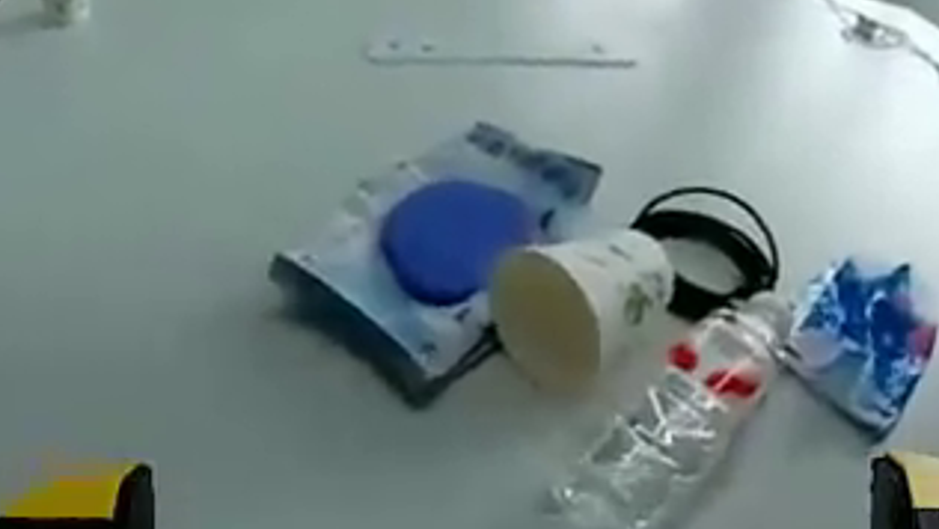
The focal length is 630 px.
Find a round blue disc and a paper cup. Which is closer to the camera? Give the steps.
Round blue disc: at (450, 230), depth ≈ 37.4 cm
Paper cup: at (574, 301), depth ≈ 28.0 cm
Depths: 28.0 < 37.4
Answer: paper cup
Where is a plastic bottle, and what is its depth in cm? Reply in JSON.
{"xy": [655, 453], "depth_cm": 23.0}
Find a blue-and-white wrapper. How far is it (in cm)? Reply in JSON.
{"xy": [860, 349], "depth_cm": 31.0}
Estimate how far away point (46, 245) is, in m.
0.310
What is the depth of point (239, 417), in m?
0.260
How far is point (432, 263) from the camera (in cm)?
34.8
